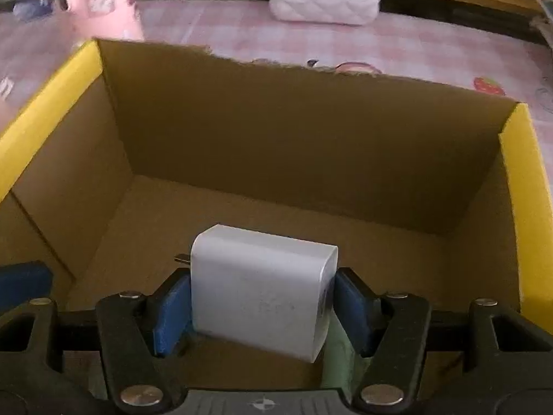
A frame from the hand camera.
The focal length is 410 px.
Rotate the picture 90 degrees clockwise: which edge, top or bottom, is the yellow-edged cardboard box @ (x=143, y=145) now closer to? top
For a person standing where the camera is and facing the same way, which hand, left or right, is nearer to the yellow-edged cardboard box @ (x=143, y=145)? left
